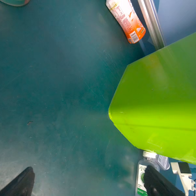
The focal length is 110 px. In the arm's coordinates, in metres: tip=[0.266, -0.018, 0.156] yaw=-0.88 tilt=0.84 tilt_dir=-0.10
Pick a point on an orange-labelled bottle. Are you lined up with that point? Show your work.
Orange-labelled bottle: pixel (127, 22)
Spot straight below the gripper: (39, 142)
Error right in the picture ≈ 0.242 m
Error up in the picture ≈ 0.324 m
Picture right, in the arm's axes = (cos(yaw), sin(yaw)) = (cos(-0.88), sin(-0.88)) = (0.637, -0.771)
Picture up, in the arm's axes = (-sin(yaw), cos(yaw)) = (0.771, 0.637)
Move = error right × picture right + error up × picture up = 0.242 × (0.637, -0.771) + 0.324 × (0.771, 0.637) = (0.404, 0.020) m
Target = tip + move = (0.266, -0.018) + (0.404, 0.020) = (0.670, 0.002) m
Distance to move = √(0.404² + 0.020²) = 0.404 m
Lined up (within 0.02 m)? 0.404 ≥ 0.02, so no
